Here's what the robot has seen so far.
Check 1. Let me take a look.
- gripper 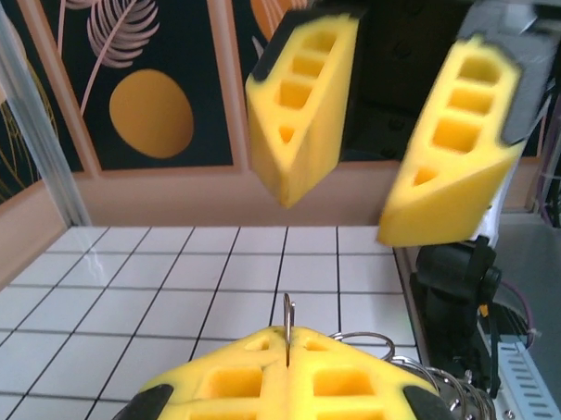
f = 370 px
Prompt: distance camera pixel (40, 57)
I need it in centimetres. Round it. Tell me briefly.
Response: Depth: 71 cm.

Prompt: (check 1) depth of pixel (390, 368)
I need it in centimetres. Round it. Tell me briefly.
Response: Looks like 7 cm.

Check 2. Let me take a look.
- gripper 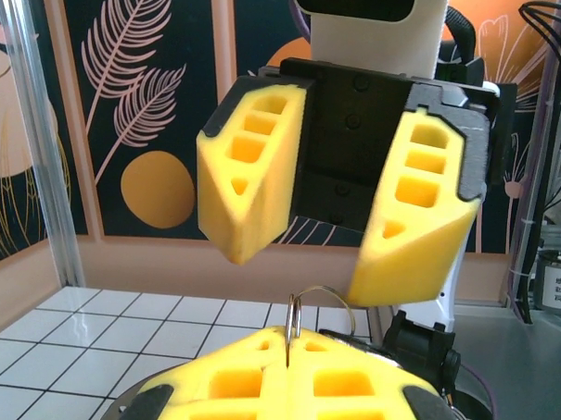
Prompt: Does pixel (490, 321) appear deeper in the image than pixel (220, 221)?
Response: Yes.

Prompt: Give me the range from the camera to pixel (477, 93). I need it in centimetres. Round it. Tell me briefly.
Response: Roughly 14 cm from the viewpoint.

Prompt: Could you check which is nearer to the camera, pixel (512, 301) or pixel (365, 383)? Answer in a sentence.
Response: Pixel (365, 383) is in front.

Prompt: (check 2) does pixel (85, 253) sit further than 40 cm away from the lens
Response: Yes.

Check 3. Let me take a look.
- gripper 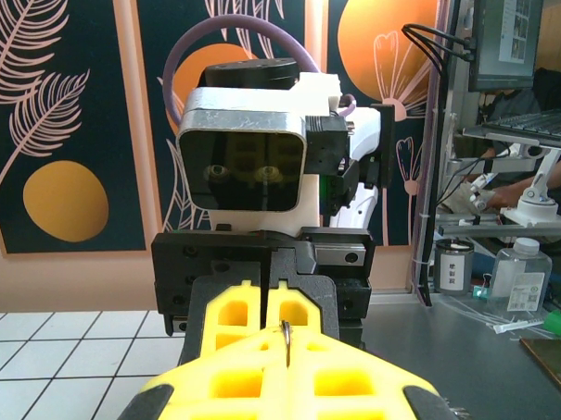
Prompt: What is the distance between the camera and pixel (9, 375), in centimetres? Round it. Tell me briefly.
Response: Close to 60 cm.

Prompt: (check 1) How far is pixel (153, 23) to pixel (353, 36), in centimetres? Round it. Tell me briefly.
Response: About 66 cm.

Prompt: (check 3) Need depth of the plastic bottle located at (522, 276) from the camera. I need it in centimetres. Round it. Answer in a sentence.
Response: It's about 73 cm away.

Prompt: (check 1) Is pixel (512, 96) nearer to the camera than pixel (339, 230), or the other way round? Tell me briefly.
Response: Pixel (512, 96), I think.

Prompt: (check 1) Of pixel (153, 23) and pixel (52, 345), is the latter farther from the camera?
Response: No.

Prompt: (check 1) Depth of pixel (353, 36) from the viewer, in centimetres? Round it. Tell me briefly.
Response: Around 12 cm.

